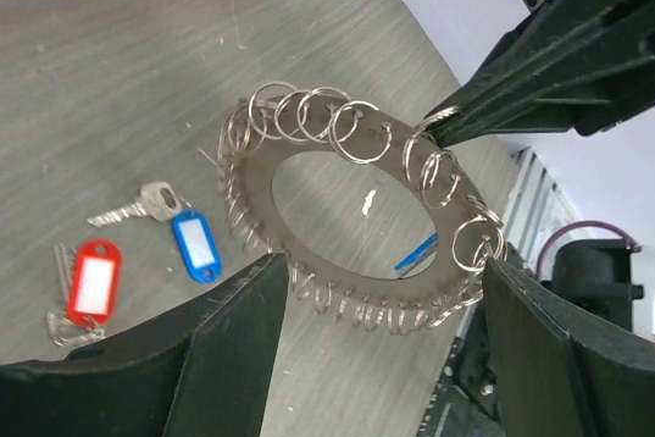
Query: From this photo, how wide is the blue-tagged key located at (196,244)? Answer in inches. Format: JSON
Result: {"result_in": 0.8}
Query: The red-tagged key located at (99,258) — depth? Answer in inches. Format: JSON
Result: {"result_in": 10.2}
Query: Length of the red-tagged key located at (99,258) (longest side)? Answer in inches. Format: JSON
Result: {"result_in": 1.9}
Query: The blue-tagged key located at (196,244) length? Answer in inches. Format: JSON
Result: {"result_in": 1.9}
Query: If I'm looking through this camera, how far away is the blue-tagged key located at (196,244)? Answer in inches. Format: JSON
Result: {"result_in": 11.9}
